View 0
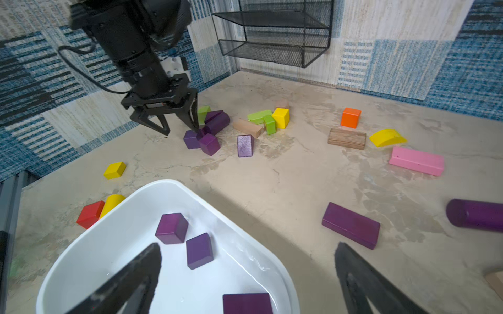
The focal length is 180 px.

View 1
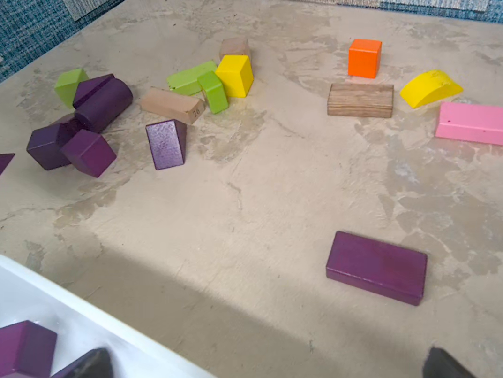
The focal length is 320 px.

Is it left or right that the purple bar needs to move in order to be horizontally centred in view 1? Right.
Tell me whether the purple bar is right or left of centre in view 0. Right.
